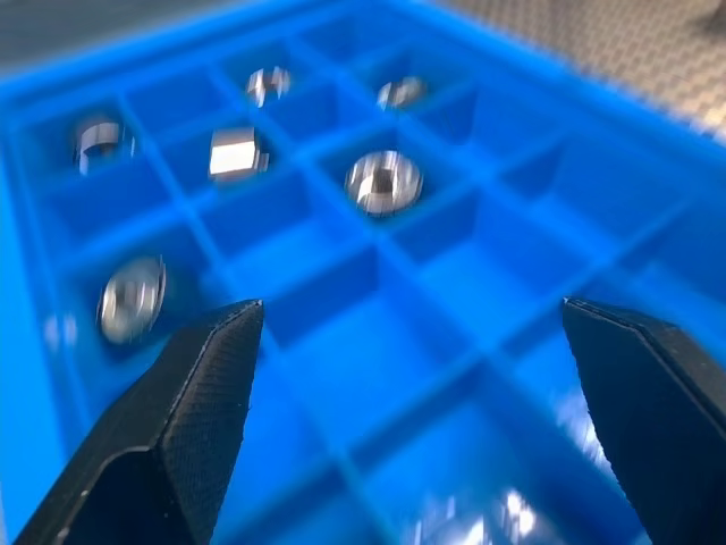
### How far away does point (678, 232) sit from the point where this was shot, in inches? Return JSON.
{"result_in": 6.4}

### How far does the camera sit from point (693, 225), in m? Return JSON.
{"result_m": 0.158}

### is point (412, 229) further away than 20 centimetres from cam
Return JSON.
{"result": false}

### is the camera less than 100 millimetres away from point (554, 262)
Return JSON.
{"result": false}

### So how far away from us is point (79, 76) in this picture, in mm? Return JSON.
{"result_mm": 220}

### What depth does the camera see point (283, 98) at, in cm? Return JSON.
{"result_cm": 22.9}

